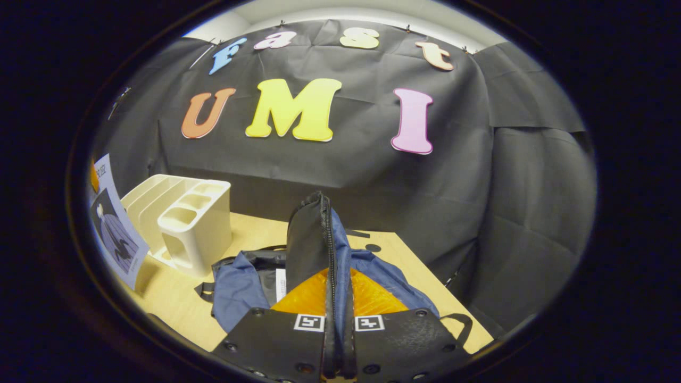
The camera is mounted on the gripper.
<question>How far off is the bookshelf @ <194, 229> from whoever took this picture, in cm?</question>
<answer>The bookshelf @ <194, 229> sits about 24 centimetres away.</answer>
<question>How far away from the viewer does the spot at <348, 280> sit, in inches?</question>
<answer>That's 5 inches.</answer>
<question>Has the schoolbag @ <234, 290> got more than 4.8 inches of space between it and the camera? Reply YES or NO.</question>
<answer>YES</answer>
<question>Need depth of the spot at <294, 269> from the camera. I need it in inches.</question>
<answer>Roughly 7 inches.</answer>
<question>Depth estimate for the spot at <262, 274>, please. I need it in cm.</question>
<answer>That's 34 centimetres.</answer>
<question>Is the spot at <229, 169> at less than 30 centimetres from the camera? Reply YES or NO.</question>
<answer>NO</answer>
